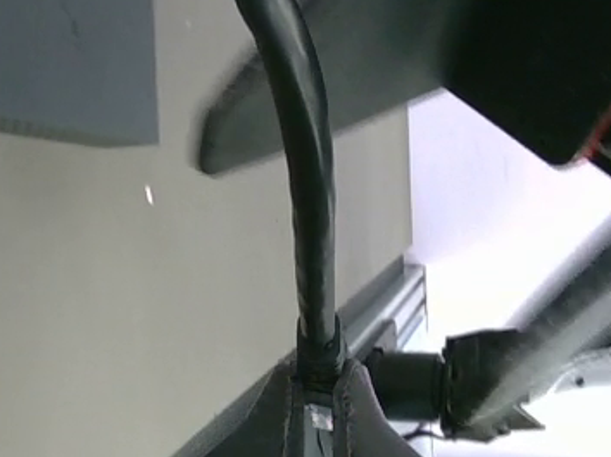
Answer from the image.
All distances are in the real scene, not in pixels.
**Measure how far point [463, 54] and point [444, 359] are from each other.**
44.0 cm

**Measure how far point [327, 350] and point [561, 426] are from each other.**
76.9 cm

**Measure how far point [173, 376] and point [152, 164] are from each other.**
9.5 cm

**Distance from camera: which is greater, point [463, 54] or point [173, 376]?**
Point [173, 376]

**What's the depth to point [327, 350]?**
12.6 cm

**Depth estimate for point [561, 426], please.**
79.6 cm

